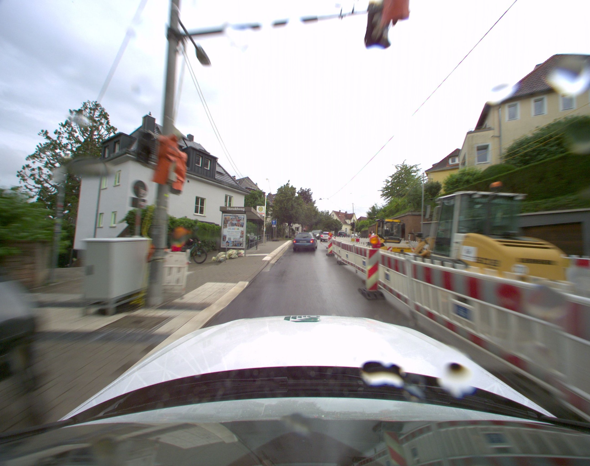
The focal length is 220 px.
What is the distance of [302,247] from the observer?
16.2m

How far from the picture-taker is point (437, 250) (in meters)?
5.99

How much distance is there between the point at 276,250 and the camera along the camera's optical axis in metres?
15.4

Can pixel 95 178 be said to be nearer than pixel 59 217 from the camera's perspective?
No

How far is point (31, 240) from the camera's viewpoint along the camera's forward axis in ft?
17.4

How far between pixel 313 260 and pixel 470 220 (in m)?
7.40

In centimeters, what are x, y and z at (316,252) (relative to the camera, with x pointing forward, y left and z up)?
(1594, -124, -150)

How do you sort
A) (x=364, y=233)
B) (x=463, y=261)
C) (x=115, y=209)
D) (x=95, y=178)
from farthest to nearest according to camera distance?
(x=364, y=233) → (x=95, y=178) → (x=115, y=209) → (x=463, y=261)

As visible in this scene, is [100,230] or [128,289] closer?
[128,289]

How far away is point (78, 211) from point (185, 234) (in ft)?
56.3

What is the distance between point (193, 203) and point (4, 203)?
1487 centimetres

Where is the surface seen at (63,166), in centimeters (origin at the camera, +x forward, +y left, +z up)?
(600, 641, 176)

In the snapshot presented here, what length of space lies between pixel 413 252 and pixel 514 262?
3.68 meters

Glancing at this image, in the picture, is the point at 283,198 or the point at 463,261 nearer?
the point at 463,261

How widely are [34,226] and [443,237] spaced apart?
9.72 meters

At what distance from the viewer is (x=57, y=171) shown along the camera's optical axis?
6.26 meters

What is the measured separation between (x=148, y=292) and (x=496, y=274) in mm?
6795

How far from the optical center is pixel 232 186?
73.9ft

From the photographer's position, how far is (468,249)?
15.6ft

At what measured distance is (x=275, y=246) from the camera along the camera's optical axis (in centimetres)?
1829

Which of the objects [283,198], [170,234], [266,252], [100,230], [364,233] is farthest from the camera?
[364,233]

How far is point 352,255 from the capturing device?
336 inches

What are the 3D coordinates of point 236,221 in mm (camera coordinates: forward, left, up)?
(12270, 3477, 571)
